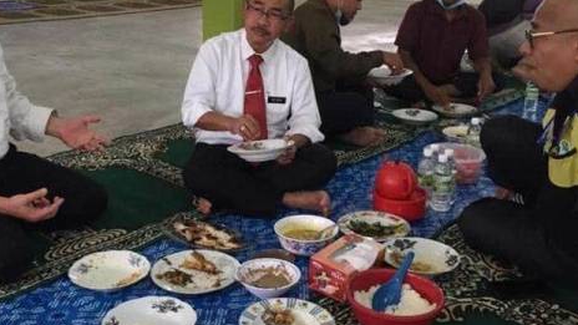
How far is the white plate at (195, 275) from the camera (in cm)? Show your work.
Opposite edges: (149, 272), (238, 272)
Real span ~ 25.9 cm
Span in pixels = 238 - 149 = 89 px
Focal length ~ 630 px
Distance from the camera = focal length * real span / span in pixels = 630 * 25.9 / 89 = 183.3 cm
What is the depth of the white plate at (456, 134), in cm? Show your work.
Opposite edges: (441, 132), (467, 132)
Real span ~ 12.8 cm
Span in pixels = 467 - 441 = 26 px
Distance from the camera = focal length * real span / span in pixels = 630 * 12.8 / 26 = 310.2 cm
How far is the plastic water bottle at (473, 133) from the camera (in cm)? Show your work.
Opposite edges: (476, 117), (472, 145)
Real span ~ 13.8 cm
Span in pixels = sqrt((476 - 472)**2 + (145 - 117)**2) = 28 px
Distance from the camera = focal length * real span / span in pixels = 630 * 13.8 / 28 = 310.5 cm
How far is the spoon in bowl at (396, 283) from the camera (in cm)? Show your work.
Opposite edges: (414, 255), (371, 308)
Real span ~ 17.3 cm
Span in pixels = sqrt((414 - 371)**2 + (308 - 255)**2) = 68 px
Distance from the camera = focal length * real span / span in pixels = 630 * 17.3 / 68 = 160.3 cm
